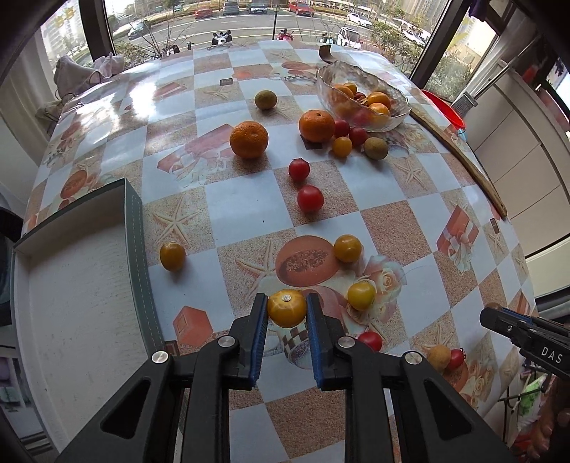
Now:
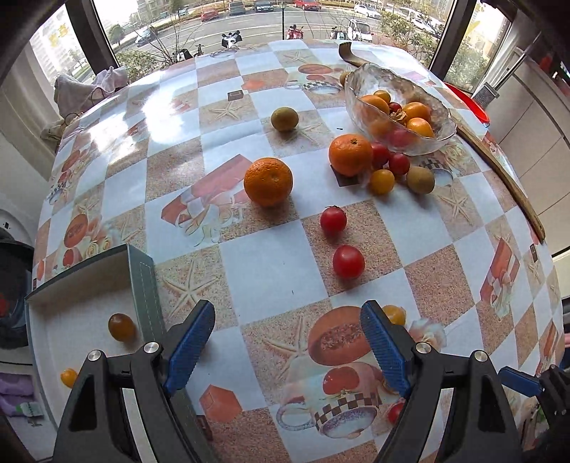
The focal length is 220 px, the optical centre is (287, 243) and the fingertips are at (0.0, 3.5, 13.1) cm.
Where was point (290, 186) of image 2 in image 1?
[266, 144]
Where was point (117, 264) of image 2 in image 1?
[113, 199]
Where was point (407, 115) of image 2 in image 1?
[369, 101]
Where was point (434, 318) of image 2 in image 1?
[392, 257]
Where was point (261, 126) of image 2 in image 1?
[246, 105]
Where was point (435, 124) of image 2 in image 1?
[394, 110]
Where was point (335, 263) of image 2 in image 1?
[298, 199]
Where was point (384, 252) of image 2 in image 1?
[342, 198]
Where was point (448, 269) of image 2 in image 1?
[402, 219]
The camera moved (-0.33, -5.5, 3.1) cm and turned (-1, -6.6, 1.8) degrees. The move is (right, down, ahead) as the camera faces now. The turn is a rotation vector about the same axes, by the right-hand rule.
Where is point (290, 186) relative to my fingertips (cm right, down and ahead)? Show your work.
In image 1: (266, 144)
Lens distortion: too large to triangulate
Depth ≈ 15.9 cm
Right of the camera = (x − centre x) × depth / focal length = (290 − 287) × 15.9 / 220 = 0.2 cm
Down from the camera = (y − centre y) × depth / focal length = (186 − 243) × 15.9 / 220 = -4.1 cm
Offset = (right, down, depth) − fingertips = (0.2, -4.1, 15.9) − (0.0, 3.5, 13.1) = (0.2, -7.6, 2.8) cm
Would the fingertips close on that exact spot? no
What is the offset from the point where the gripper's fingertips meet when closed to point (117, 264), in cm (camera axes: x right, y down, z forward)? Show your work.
In image 1: (113, 199)
Lens distortion: too large to triangulate
Depth ≈ 13.7 cm
Right of the camera ≈ -13.6 cm
Down from the camera ≈ 1.7 cm
Offset = (right, down, depth) − fingertips = (-13.6, 1.7, 13.7) − (0.0, 3.5, 13.1) = (-13.6, -1.8, 0.6) cm
Would the fingertips close on that exact spot? no
